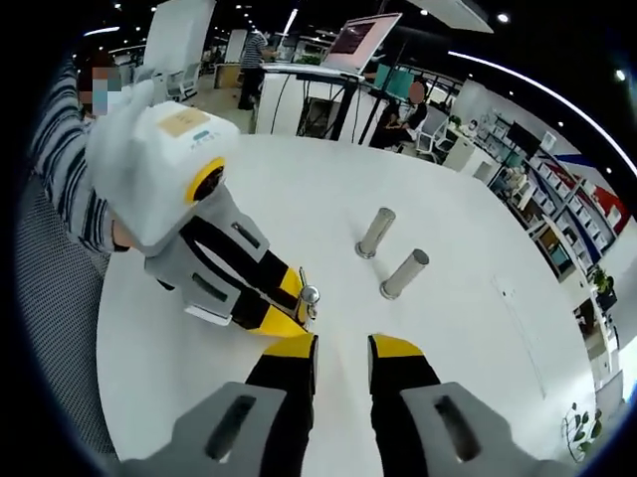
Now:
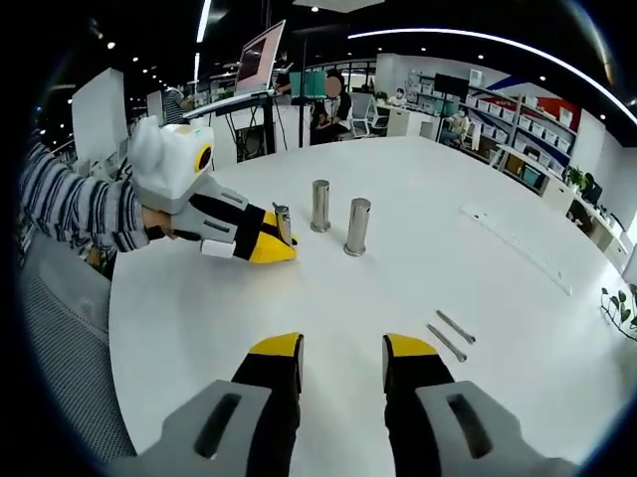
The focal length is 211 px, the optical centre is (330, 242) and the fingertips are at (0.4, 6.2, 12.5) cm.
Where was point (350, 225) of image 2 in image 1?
[399, 269]
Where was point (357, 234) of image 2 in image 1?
[401, 279]
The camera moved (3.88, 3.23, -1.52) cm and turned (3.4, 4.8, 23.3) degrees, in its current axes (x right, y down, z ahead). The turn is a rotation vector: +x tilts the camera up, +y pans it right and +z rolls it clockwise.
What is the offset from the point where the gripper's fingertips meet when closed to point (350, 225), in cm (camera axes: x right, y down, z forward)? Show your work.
Match in image 1: (399, 269)
Lens distortion: too large to triangulate
Estimated depth ≈ 22.5 cm
Right of the camera = (x - centre x) × depth / focal length = (350 - 330) × 22.5 / 211 = 2.1 cm
Down from the camera = (y - centre y) × depth / focal length = (225 - 242) × 22.5 / 211 = -1.8 cm
Offset = (right, down, depth) - fingertips = (2.1, -1.8, 22.5) - (0.4, 6.2, 12.5) = (1.7, -8.0, 10.0) cm
Between the fingers? no
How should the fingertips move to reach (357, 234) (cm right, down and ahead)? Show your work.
Match in image 1: (401, 279)
Lens distortion: too large to triangulate
Estimated depth ≈ 22.3 cm
Right of the camera ≈ 2.9 cm
Down from the camera ≈ -1.0 cm
Offset = (right, down, depth) - fingertips = (2.9, -1.0, 22.3) - (0.4, 6.2, 12.5) = (2.5, -7.2, 9.8) cm
Between the fingers? no
